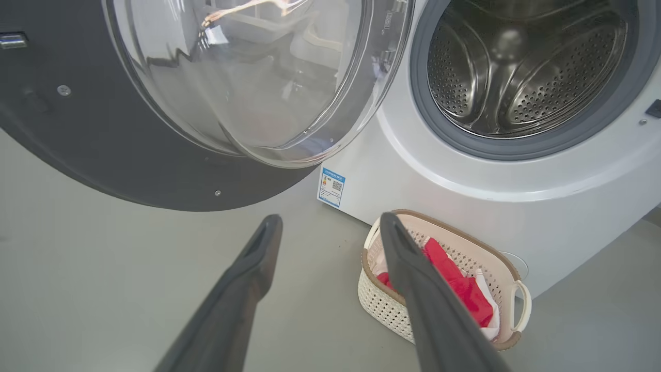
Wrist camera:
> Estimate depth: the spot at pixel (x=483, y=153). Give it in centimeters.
48.5 cm
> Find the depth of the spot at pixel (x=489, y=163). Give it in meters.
0.489 m
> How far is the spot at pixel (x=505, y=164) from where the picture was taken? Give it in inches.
18.8 in
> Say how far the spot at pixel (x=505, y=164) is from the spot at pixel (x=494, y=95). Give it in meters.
0.310 m
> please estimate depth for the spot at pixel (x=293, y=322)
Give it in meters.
0.504 m
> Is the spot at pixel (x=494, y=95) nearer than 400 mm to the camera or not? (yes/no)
no
